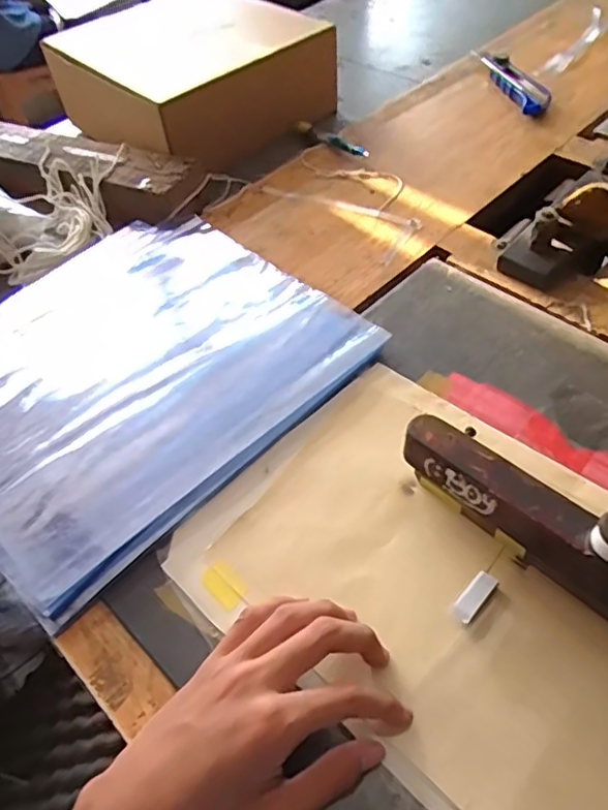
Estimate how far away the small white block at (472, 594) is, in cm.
35.2
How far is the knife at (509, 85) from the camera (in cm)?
76.3
